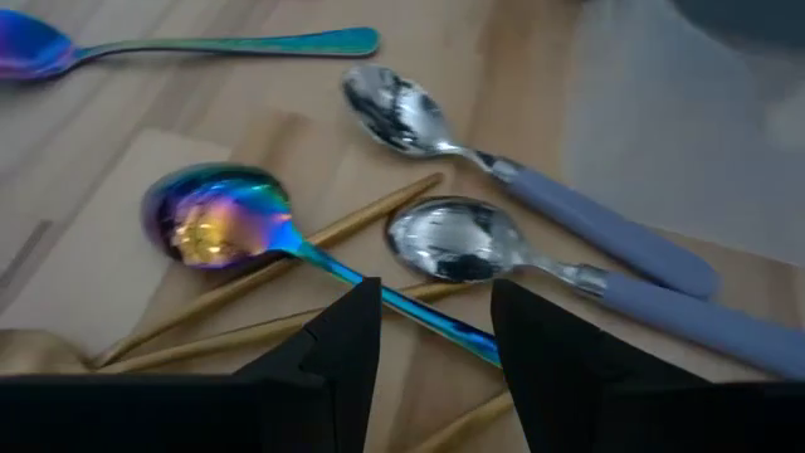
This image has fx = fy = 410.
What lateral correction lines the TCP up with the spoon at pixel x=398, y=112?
left by 1.3 centimetres
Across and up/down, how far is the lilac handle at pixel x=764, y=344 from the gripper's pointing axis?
right by 11.8 centimetres; down by 3.2 centimetres
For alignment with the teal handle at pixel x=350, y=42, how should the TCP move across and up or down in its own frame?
left by 3.8 centimetres; up by 7.4 centimetres
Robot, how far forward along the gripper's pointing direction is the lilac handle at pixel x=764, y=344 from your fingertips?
2.5 centimetres
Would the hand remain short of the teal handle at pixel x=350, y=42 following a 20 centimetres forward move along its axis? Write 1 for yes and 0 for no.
0
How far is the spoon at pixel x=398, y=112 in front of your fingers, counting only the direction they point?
8.1 centimetres
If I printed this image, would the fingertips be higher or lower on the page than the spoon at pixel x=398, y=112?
lower
